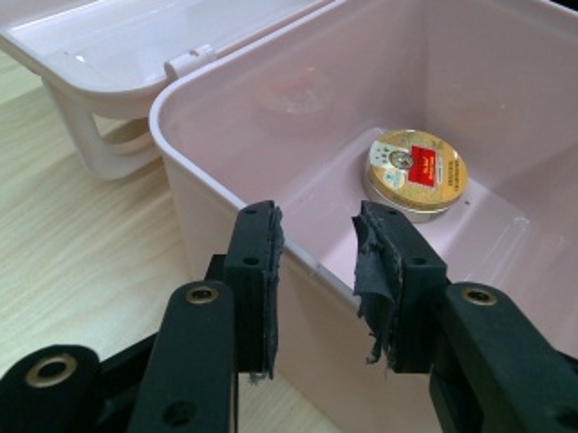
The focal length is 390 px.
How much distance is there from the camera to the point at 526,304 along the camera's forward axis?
245 mm

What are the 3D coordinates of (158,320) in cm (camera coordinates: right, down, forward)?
(-7.4, 5.9, 22.0)

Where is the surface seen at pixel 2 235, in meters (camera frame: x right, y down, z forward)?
(-0.178, 0.012, 0.240)

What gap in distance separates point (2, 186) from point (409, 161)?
0.912 feet

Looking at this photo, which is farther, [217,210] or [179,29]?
[179,29]

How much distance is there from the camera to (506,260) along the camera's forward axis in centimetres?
26.3

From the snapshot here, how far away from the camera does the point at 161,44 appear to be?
226 millimetres

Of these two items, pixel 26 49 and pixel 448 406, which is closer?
pixel 448 406

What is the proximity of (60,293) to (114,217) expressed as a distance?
0.187ft

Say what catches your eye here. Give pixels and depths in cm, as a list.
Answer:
- red label [416,172]: 26.9 cm
- open pale pink plastic box [535,118]: 24.6 cm

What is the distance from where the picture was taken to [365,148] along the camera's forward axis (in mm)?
308

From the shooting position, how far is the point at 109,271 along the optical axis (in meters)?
0.233

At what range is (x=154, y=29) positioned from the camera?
0.236 m

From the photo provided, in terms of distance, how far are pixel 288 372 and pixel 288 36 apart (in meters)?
0.160

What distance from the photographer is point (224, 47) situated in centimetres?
15.8

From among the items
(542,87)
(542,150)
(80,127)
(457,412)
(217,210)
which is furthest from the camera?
(542,150)

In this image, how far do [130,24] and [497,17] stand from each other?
0.721ft

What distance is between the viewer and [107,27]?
0.235m
